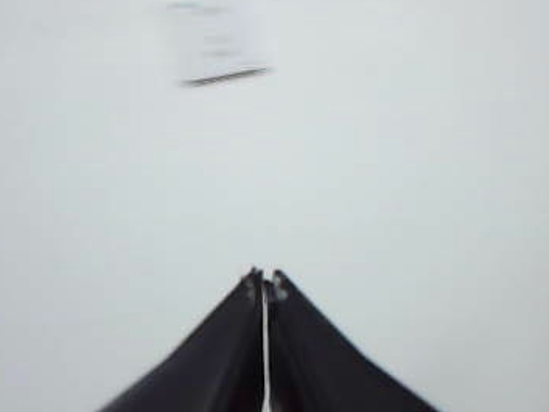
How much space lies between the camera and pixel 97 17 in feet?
2.362

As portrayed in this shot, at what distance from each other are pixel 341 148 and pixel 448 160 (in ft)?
0.398

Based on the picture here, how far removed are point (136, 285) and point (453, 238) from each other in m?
0.347

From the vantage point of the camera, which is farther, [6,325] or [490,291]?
[490,291]

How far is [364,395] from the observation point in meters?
0.088

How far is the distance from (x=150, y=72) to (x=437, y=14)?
0.321 meters

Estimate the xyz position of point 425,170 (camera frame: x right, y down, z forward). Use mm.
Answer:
(166, -40, 777)

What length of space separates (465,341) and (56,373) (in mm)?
438

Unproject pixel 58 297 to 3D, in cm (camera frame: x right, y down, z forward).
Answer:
(-22.3, 9.4, 73.5)

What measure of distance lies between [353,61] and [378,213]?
0.552 feet

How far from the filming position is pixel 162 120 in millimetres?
736

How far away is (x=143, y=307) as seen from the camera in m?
0.744

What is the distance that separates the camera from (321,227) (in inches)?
30.03

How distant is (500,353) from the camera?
80.3cm

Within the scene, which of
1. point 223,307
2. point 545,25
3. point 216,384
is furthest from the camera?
point 545,25

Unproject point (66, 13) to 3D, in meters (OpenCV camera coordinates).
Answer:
(-0.215, -0.199, 0.715)

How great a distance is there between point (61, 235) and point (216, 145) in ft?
0.608

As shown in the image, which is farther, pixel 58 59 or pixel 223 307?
pixel 58 59

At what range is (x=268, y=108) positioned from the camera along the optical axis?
751mm

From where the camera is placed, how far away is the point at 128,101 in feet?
2.393

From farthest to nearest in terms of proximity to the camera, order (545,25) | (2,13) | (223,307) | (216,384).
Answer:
(545,25), (2,13), (223,307), (216,384)

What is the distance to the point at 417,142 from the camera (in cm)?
77.3

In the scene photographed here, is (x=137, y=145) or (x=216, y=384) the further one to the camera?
(x=137, y=145)
